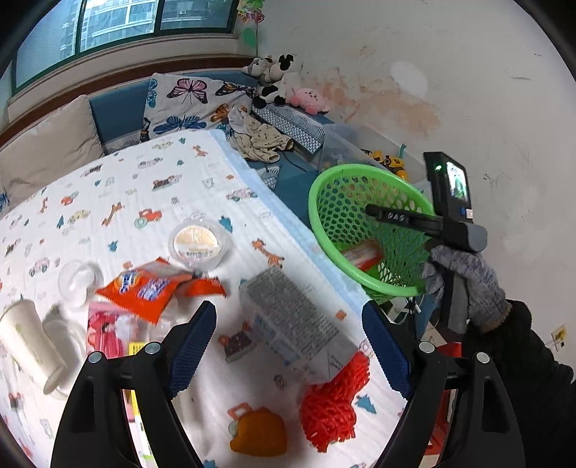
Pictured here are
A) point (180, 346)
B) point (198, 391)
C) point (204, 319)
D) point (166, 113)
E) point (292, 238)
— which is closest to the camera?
point (180, 346)

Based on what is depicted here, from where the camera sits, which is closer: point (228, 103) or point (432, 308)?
point (432, 308)

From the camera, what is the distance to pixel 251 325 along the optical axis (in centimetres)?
21.0

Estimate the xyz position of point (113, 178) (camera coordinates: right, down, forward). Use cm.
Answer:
(-32.8, -12.6, 31.1)

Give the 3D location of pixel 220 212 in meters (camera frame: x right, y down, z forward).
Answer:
(-0.097, -0.047, 0.309)

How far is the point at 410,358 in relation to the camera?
0.065m

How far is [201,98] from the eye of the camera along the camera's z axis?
86.8 cm

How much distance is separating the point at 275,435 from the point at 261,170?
89.5 centimetres

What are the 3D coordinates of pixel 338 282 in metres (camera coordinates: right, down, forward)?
(0.064, 0.047, 0.274)

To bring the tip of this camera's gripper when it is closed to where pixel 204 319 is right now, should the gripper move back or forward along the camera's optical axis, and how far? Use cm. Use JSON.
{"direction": "back", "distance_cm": 3.6}

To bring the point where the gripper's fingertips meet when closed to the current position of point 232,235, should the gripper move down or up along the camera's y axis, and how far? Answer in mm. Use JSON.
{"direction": "up", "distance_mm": 48}

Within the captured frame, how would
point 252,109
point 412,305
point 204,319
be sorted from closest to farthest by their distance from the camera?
point 204,319
point 412,305
point 252,109

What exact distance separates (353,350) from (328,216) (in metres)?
0.341

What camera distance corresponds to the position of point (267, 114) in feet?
3.558

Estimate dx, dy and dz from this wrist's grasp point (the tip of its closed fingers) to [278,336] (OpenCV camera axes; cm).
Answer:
(-0.6, 3.5, 3.0)

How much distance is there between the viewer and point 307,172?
97.7cm

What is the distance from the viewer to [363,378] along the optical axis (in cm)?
19.3

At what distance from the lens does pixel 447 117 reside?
1.982ft

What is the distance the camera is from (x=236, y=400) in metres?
0.168

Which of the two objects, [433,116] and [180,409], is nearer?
[180,409]

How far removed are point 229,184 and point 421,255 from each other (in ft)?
1.256

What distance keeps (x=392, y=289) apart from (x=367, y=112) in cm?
97.2

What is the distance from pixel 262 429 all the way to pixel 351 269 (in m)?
0.208

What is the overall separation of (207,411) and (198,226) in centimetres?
20.4

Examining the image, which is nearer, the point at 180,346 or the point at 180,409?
the point at 180,346

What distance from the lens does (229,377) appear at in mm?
181

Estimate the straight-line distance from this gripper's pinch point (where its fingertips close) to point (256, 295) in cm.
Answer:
5.0
